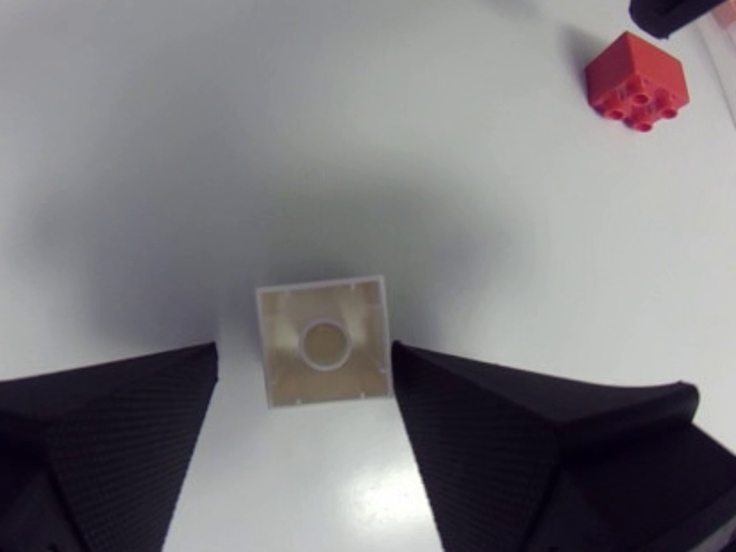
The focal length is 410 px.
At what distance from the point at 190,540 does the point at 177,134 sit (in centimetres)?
14.3

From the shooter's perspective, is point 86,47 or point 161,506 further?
point 86,47

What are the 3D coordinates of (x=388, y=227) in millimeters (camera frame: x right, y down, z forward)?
(6, -15, 123)

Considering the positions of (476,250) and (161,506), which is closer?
(161,506)

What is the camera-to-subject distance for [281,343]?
0.10 m

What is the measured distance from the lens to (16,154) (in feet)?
0.36

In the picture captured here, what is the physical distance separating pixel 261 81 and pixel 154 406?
0.344ft

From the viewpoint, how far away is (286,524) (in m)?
0.12

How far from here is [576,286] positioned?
0.13 m

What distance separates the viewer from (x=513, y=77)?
0.13m

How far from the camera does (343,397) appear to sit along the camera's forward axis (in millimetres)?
99

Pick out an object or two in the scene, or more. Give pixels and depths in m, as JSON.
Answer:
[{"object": "cream brick", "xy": [324, 343], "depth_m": 0.100}]

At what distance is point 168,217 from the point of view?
0.381 feet

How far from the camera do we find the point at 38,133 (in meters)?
0.11

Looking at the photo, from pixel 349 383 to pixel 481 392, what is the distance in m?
0.04

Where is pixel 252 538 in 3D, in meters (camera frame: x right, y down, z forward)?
(-0.036, 0.092, 0.115)
